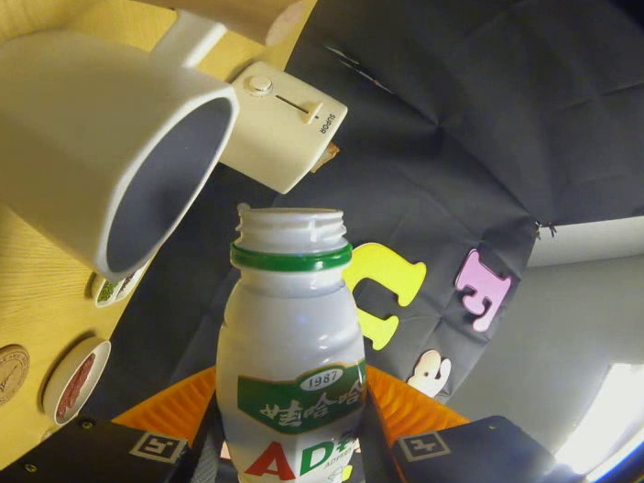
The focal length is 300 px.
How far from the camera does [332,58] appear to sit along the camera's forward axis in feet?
2.396

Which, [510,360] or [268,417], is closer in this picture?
[268,417]

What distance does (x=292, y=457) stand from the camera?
0.084 metres

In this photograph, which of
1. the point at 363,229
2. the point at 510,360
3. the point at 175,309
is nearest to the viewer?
the point at 175,309

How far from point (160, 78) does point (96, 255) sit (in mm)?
61

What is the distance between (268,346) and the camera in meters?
0.084

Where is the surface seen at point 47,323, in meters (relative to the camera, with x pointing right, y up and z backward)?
(-0.265, -0.091, -0.189)

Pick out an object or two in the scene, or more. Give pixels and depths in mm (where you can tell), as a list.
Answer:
- small dish (75, 378)
- cream toaster (289, 125): 344 mm
- round wooden coaster (1, 374)

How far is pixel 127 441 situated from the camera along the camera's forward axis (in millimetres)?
54

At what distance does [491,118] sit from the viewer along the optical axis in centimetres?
70.2

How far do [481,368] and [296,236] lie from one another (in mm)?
1568

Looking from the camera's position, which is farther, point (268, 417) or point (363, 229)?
point (363, 229)

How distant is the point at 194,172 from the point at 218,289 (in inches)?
25.18

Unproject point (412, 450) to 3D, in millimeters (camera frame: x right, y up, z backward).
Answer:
(28, -68, -63)

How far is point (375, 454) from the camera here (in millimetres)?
79

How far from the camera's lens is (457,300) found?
96.6cm

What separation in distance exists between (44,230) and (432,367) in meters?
1.141

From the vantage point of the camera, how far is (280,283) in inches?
3.37
